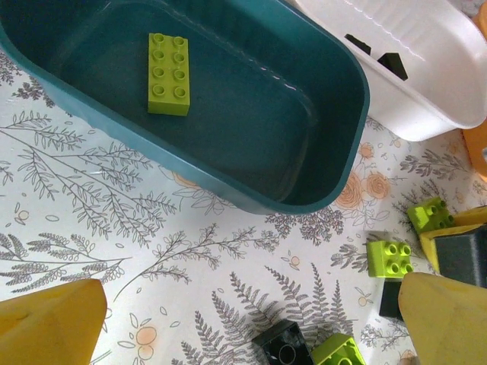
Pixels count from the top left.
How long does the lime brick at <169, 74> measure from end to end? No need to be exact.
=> about 66 mm
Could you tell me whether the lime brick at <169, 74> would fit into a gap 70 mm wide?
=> yes
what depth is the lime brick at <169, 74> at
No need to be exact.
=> about 233 mm
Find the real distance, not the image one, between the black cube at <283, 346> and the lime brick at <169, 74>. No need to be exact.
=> about 219 mm
